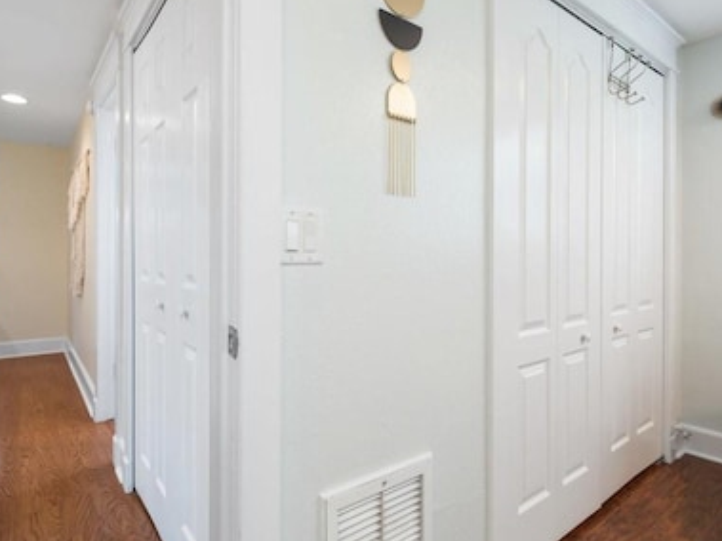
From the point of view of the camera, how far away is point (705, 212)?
8.95 ft

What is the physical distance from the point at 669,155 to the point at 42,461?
379cm

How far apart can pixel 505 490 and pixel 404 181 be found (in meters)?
1.06

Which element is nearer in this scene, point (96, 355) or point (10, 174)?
point (96, 355)

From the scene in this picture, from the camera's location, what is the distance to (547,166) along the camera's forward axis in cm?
174

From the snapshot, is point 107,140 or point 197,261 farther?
point 107,140

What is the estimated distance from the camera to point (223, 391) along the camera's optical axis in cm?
93

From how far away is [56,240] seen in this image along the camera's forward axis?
4774 mm

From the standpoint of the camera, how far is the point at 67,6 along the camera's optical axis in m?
2.05

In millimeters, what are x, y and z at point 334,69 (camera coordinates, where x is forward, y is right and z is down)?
(1047, -71, -473)

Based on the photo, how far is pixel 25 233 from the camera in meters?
4.58

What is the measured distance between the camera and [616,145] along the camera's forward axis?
2.18 metres

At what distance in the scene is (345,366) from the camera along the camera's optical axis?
108cm

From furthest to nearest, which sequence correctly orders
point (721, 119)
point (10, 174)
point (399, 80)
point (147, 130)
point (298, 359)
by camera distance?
point (10, 174) > point (721, 119) > point (147, 130) > point (399, 80) > point (298, 359)

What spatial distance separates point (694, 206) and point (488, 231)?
77.8 inches

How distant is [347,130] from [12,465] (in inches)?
101

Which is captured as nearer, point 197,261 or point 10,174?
point 197,261

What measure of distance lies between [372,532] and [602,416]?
1399 millimetres

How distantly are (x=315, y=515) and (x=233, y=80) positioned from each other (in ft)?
3.18

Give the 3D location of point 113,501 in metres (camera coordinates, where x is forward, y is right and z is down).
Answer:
(1.97, -1.15, 1.07)

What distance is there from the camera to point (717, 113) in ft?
8.74

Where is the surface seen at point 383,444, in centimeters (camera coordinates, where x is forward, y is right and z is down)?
(117, 5, 45)

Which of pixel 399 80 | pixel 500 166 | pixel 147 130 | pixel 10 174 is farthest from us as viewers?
pixel 10 174
